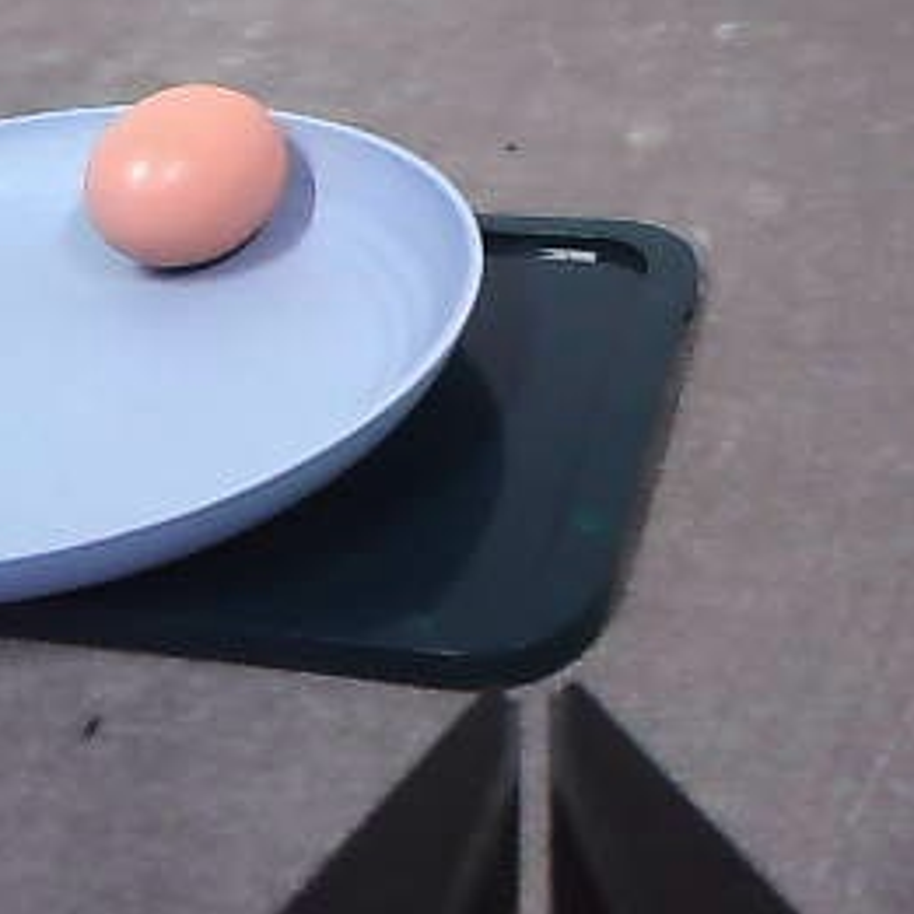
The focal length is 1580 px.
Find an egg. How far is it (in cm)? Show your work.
Position in the image: (190, 173)
Edge pixels: (85, 176), (285, 176)
Apparent span = 285 - 85 = 200 px
Physical span ≈ 4.9 cm
Distance from the camera = focal length · physical span / apparent span = 1580 · 4.9 / 200 = 38.7 cm
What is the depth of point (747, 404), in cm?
35.9
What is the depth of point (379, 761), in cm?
27.8
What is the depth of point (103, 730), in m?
0.288
